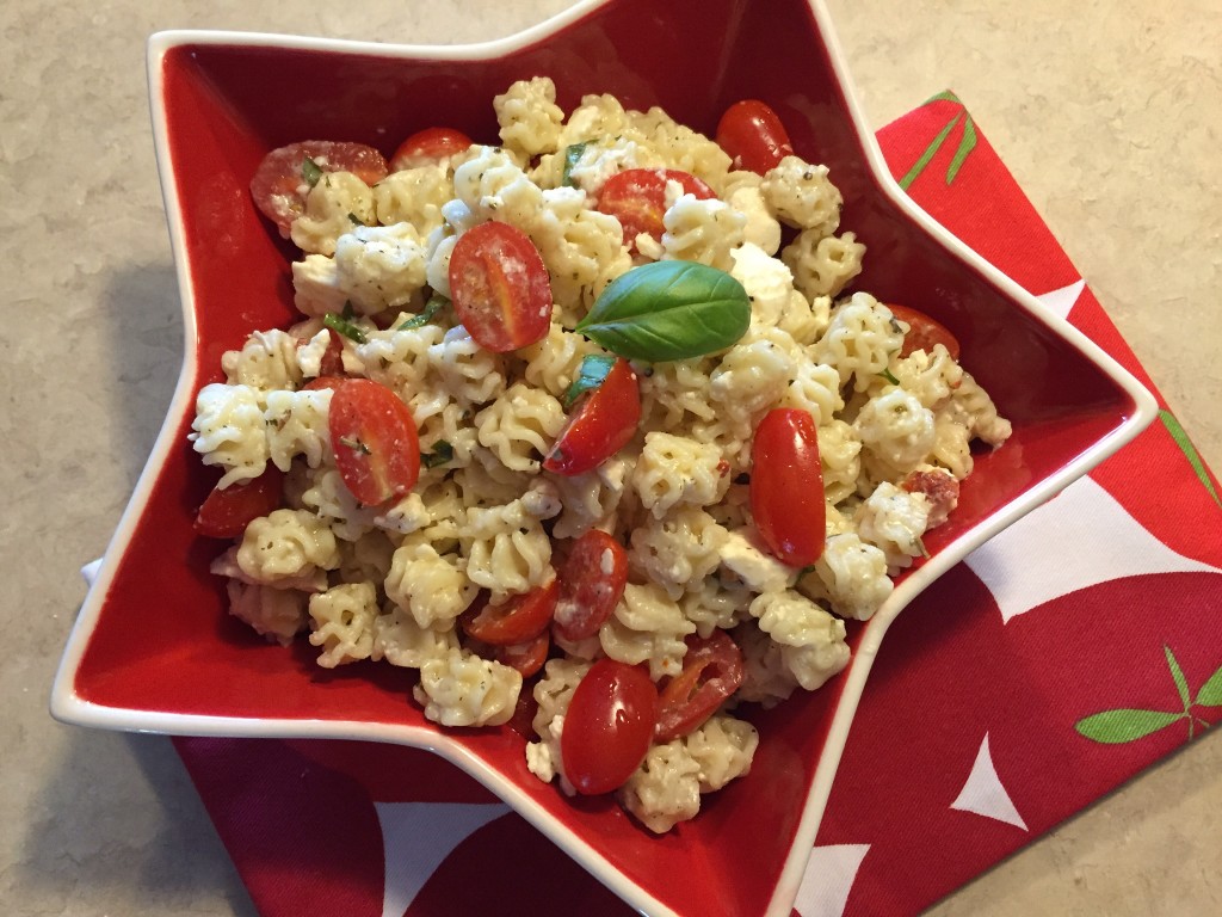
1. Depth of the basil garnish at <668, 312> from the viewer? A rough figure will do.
10 in
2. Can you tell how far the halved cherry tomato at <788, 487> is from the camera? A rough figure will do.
11 in
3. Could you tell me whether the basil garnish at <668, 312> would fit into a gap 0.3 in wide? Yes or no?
no
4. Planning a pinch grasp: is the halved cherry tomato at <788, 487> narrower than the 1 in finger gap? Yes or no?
yes
